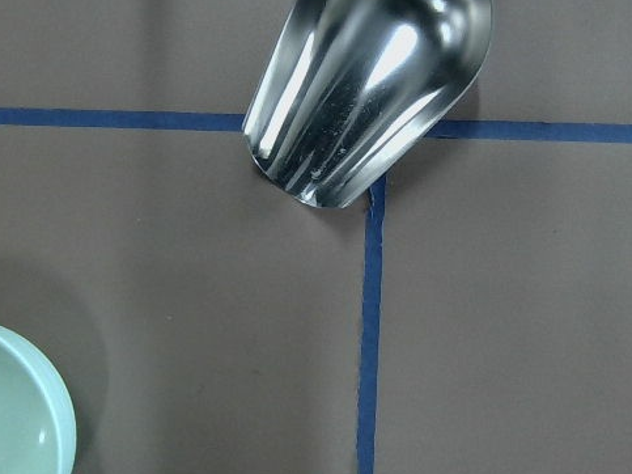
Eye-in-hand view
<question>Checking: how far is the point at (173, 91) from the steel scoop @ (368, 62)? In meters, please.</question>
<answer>0.113 meters</answer>
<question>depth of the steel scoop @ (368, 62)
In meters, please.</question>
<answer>0.308 meters</answer>
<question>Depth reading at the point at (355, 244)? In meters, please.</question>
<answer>0.333 meters</answer>
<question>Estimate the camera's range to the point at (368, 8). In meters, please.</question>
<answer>0.304 meters</answer>
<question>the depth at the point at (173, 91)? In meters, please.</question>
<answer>0.342 meters</answer>
